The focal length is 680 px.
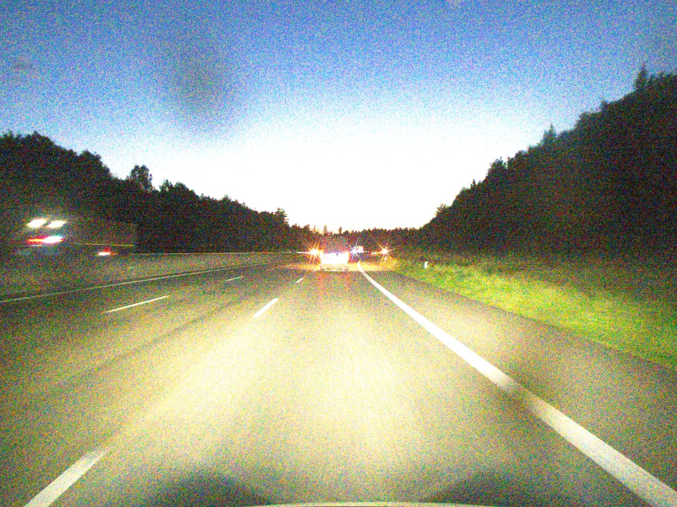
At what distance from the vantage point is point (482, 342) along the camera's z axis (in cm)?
1191

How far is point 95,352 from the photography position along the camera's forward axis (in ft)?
33.0

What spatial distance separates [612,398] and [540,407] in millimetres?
1174

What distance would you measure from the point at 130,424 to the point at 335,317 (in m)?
10.2

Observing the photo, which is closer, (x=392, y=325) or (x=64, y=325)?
(x=64, y=325)

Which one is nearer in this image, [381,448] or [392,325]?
[381,448]

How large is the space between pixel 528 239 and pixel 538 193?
59.7 feet

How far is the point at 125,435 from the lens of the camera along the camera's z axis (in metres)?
5.64

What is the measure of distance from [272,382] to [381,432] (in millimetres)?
2471

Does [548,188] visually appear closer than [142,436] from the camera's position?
No

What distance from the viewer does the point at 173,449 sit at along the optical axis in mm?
5259

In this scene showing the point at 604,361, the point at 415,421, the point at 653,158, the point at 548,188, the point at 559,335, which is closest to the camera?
the point at 415,421

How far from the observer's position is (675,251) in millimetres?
20707

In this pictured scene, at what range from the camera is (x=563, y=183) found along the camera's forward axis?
158 ft

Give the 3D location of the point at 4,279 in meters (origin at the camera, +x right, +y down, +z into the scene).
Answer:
(-10.52, 0.80, 21.59)

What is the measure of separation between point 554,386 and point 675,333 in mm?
3715

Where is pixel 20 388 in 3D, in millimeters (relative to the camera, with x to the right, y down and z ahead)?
(-3460, 1406, 7462)

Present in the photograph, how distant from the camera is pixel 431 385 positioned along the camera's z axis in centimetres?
795

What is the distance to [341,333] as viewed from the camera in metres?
12.9

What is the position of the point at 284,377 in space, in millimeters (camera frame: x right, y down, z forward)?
(-654, 1450, 8393)

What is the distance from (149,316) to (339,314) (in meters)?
4.48

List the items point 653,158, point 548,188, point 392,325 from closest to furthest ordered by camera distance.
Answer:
point 392,325
point 653,158
point 548,188

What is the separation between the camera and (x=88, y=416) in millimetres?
6250
